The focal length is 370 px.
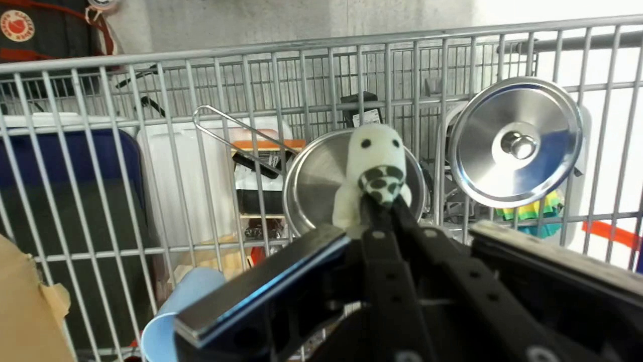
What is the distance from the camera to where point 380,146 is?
0.18m

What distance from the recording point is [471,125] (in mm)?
273

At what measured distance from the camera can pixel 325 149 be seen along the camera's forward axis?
0.26 m

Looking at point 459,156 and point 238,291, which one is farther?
point 459,156

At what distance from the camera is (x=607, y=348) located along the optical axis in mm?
96

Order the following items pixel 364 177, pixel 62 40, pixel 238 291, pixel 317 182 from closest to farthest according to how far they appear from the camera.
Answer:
1. pixel 238 291
2. pixel 364 177
3. pixel 317 182
4. pixel 62 40

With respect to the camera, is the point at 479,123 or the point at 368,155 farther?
the point at 479,123

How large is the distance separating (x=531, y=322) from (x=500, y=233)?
0.167ft

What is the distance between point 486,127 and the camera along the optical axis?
27.3 cm

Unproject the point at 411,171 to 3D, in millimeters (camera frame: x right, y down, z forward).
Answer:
(61, -7, 251)

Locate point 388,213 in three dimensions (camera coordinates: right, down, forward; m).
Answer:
(0.027, 0.013, 0.151)

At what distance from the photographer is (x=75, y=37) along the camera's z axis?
0.85 m

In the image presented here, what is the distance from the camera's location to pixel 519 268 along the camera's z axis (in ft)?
0.38

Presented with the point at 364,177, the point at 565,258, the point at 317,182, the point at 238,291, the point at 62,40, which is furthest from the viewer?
the point at 62,40

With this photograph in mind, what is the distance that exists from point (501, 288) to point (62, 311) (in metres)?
0.35

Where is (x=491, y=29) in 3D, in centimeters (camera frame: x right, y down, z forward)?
(11.8, -10.6, 25.6)

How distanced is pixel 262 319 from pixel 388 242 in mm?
50

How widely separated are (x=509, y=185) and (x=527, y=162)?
21mm

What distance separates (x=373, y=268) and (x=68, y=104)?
1091mm

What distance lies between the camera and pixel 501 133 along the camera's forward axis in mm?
273

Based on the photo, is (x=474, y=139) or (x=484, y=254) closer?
(x=484, y=254)

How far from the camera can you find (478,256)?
124 millimetres

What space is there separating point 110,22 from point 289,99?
48.6cm
